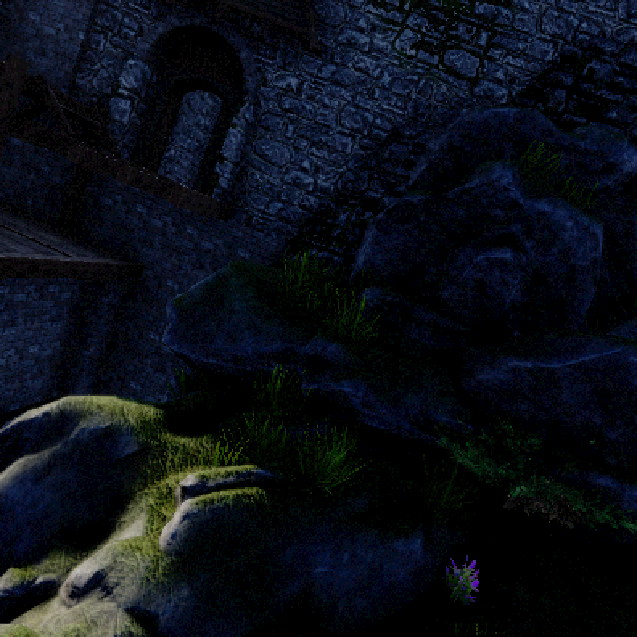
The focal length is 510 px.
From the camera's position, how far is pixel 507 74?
1213 centimetres

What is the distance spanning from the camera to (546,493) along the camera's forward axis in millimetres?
6438

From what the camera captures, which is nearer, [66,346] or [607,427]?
[607,427]

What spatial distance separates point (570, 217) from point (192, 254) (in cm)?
903

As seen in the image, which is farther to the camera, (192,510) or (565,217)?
(565,217)

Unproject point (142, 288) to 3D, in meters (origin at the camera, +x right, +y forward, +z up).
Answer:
(-4.71, 13.87, 0.78)

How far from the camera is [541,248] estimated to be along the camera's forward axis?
854 centimetres

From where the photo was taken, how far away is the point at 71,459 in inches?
254

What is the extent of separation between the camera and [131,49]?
13.6m

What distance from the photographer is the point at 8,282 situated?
33.9 feet

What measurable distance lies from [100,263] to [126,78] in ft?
16.8

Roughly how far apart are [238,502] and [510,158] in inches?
318

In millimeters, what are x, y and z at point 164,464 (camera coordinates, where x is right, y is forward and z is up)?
(-1968, 6566, -1874)

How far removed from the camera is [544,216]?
8544 mm

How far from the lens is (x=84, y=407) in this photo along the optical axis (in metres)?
6.78

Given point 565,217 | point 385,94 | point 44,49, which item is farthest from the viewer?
point 44,49

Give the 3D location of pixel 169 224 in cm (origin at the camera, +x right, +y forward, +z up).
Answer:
(-389, 1361, 244)

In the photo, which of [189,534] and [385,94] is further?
[385,94]

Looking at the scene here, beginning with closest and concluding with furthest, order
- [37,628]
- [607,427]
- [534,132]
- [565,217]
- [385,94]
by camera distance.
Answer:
[37,628] < [607,427] < [565,217] < [534,132] < [385,94]

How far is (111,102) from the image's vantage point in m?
13.5

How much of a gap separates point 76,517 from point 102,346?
329 inches

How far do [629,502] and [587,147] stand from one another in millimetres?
6400

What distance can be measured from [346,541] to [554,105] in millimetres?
10718
